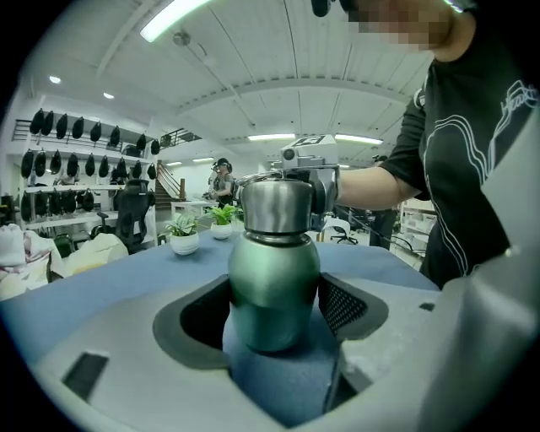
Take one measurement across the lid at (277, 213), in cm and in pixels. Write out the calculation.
Real size ≈ 3.5 cm
Opposite edges: (277, 180), (277, 234)
Apparent size = 234 − 180 = 54 px
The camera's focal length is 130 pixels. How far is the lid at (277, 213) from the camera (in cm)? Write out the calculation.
Distance from the camera = focal length × real size ÷ apparent size = 130 × 3.5 ÷ 54 = 8.4 cm
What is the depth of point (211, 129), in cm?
312.1
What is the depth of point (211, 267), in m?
0.206
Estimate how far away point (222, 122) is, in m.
2.823
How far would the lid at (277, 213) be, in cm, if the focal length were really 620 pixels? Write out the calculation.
Distance from the camera = focal length × real size ÷ apparent size = 620 × 3.5 ÷ 54 = 40.2 cm
